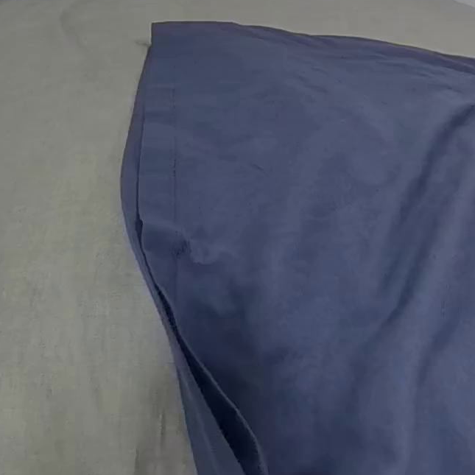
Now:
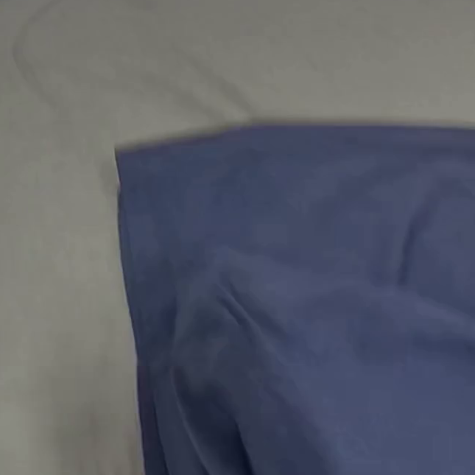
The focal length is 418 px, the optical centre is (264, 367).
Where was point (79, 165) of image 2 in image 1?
[97, 93]
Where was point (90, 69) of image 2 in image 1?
[129, 30]
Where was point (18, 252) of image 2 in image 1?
[17, 155]
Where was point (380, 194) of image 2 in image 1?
[395, 131]
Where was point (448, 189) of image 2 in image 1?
[469, 142]
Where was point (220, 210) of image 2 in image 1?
[223, 124]
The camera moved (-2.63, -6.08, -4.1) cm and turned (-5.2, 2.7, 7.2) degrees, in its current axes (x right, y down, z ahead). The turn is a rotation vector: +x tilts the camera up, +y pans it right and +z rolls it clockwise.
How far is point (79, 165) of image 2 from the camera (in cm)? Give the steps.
Match in image 1: (97, 93)
Lens distortion: too large to triangulate
Estimated depth ≈ 27.6 cm
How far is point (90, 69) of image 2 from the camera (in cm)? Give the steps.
Match in image 1: (129, 30)
Lens distortion: too large to triangulate
Estimated depth ≈ 33.9 cm
